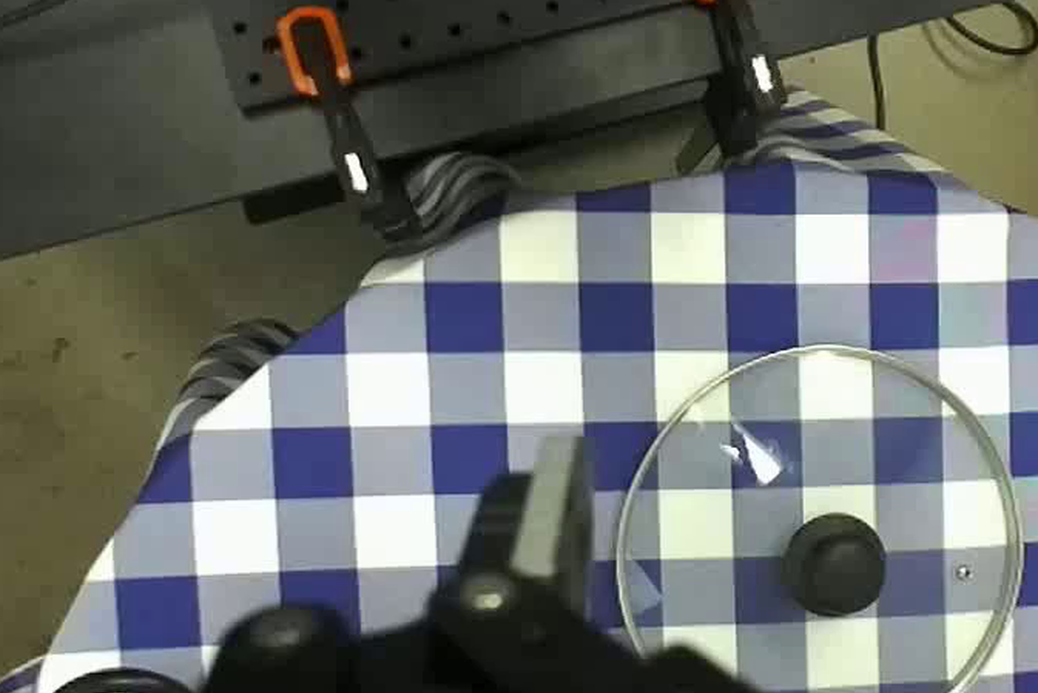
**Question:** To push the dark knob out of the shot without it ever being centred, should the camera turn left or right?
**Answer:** left

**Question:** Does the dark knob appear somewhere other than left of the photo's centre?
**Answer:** yes

